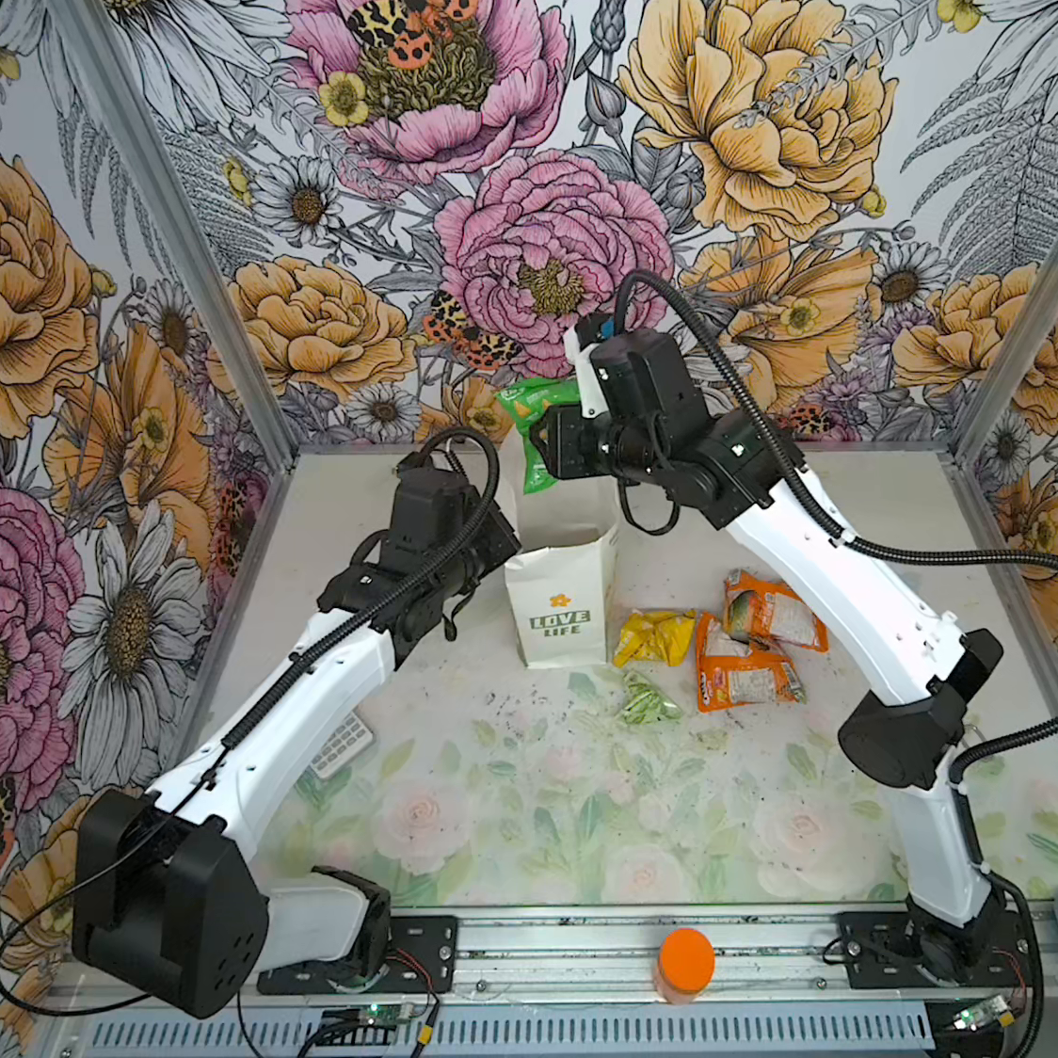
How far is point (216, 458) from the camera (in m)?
1.07
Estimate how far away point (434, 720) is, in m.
0.93
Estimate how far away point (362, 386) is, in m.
1.18
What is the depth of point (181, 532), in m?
0.98
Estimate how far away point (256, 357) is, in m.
1.13
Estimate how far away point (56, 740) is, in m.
0.75
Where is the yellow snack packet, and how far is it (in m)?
(646, 636), 0.895 m
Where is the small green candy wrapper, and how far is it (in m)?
(642, 702), 0.893 m
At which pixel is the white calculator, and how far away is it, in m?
(354, 735), 0.896 m
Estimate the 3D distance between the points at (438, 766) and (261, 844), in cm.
44.7
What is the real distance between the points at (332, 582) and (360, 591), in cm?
2.8
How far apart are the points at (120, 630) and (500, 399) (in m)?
0.55
